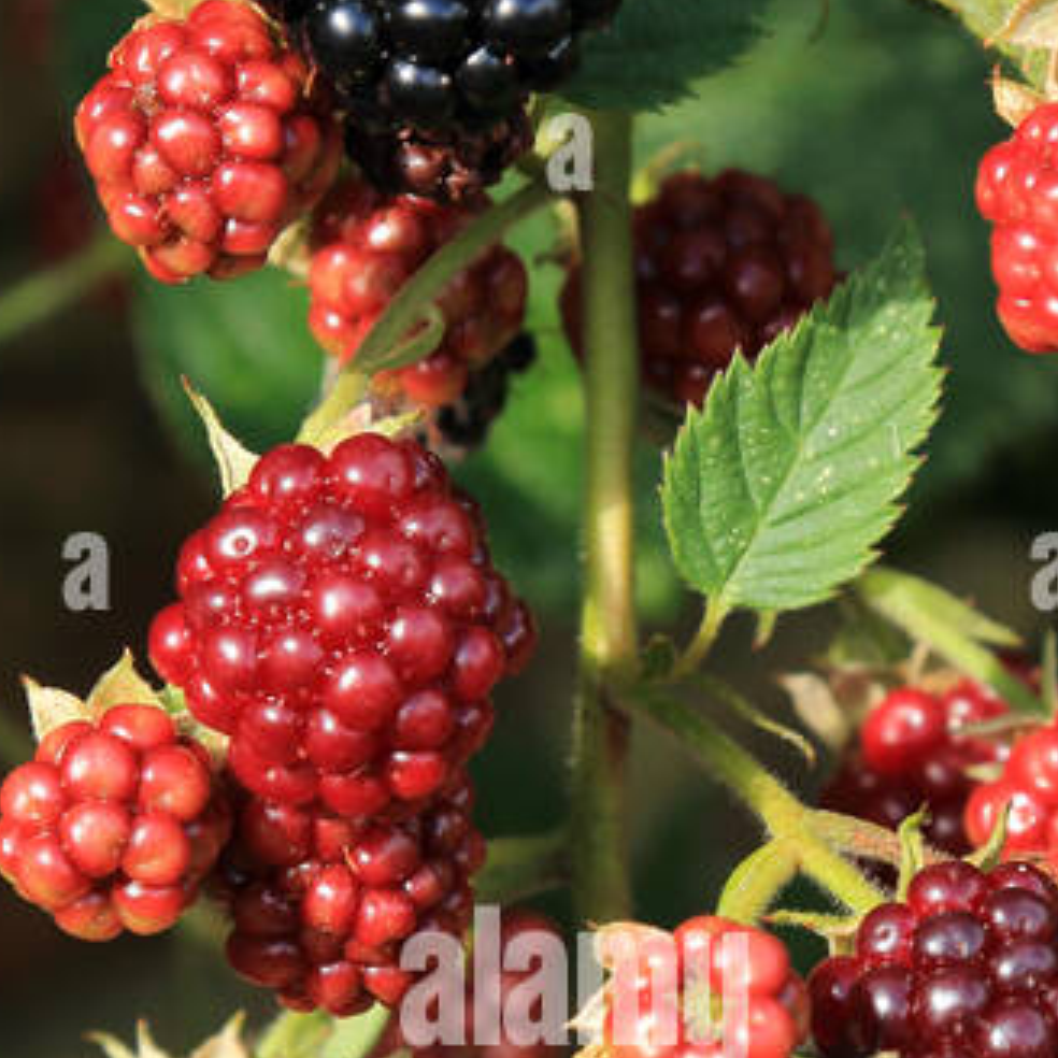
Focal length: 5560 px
> Am I right that the red unripe blackberry at (346, 627) is wider than 3 centimeters? Return JSON.
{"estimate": false}
